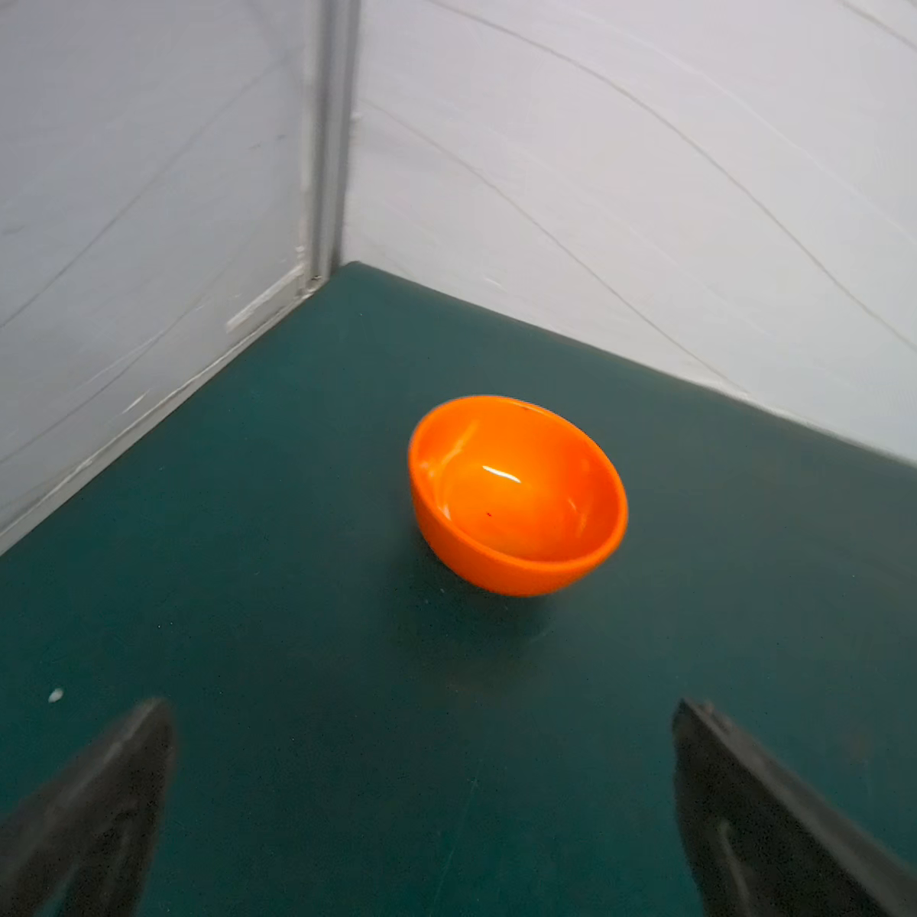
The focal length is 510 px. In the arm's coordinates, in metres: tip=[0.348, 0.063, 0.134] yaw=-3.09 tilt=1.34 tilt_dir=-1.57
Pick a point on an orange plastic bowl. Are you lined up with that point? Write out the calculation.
Orange plastic bowl: pixel (518, 485)
Spot straight below the gripper: (353, 893)
Error right in the image ≈ 0.075 m
Error up in the image ≈ 0.171 m
Image right, in the arm's axes = (cos(yaw), sin(yaw)) = (cos(-3.09), sin(-3.09)) = (-0.999, -0.052)
Image up, in the arm's axes = (-sin(yaw), cos(yaw)) = (0.052, -0.999)
Move = error right × image right + error up × image up = 0.075 × (-0.999, -0.052) + 0.171 × (0.052, -0.999) = (-0.066, -0.175) m
New position = tip + move = (0.348, 0.063) + (-0.066, -0.175) = (0.282, -0.112) m
Distance to move = √((-0.066)² + (-0.175)²) = 0.187 m
Lined up (within 0.02 m)? 0.187 ≥ 0.02, so no
